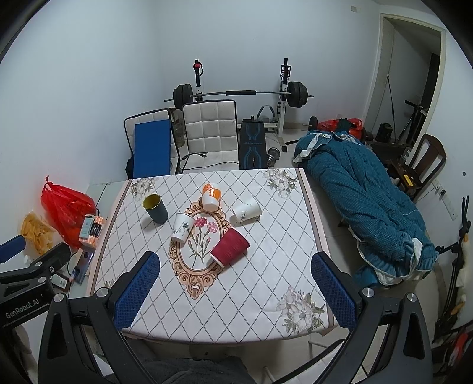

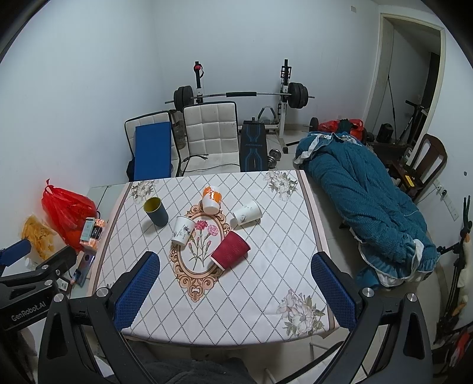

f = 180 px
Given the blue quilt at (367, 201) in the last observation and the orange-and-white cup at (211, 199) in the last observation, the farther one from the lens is the blue quilt.
